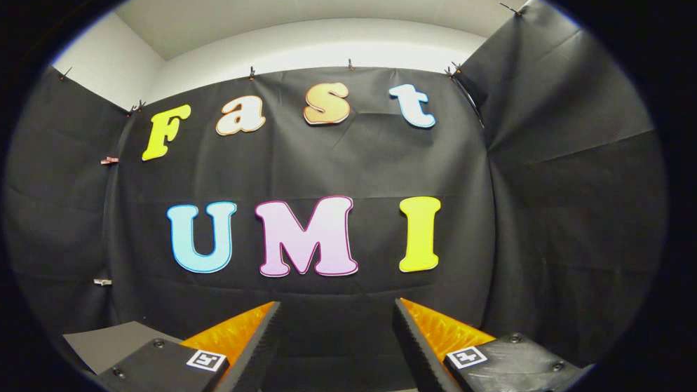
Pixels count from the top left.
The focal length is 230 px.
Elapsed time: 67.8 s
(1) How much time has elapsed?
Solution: 67.8 s
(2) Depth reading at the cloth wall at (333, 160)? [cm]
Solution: 70.7 cm
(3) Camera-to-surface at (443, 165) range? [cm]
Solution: 72.0 cm
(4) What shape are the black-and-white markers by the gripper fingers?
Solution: They are square.
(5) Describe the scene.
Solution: Colourful cut-out letters spelling "Fast UMI" are attached to black fabric hung up like a backdrop. Two orange and black gripper fingers reach in from the bottom, with square black-and-white markers near them. A pale wall and ceiling show above the fabric.
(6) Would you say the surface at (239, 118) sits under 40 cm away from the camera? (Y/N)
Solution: N
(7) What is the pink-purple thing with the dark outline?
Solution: A letter M
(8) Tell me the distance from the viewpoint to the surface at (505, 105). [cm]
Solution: 61.9 cm
